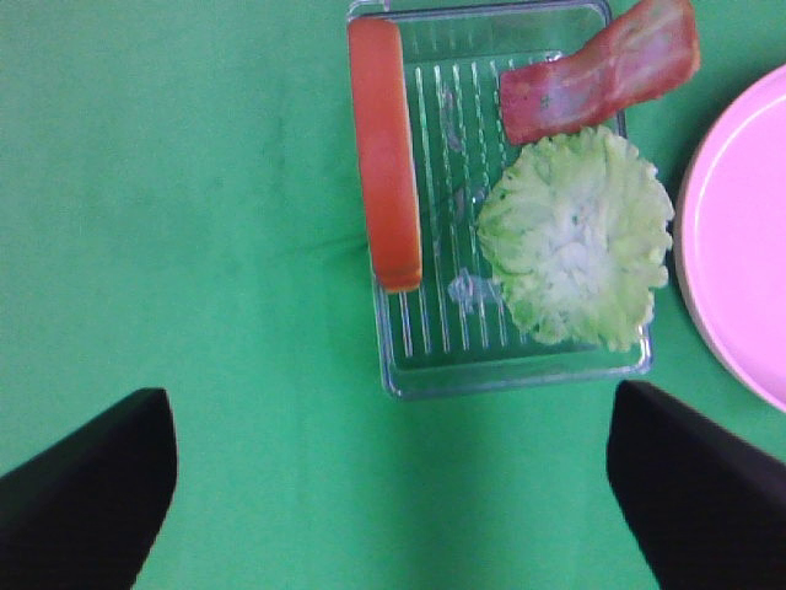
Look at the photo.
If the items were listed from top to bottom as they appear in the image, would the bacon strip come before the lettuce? Yes
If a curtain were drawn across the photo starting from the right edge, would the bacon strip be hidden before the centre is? Yes
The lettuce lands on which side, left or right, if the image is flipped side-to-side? Left
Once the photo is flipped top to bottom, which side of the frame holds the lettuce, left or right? Right
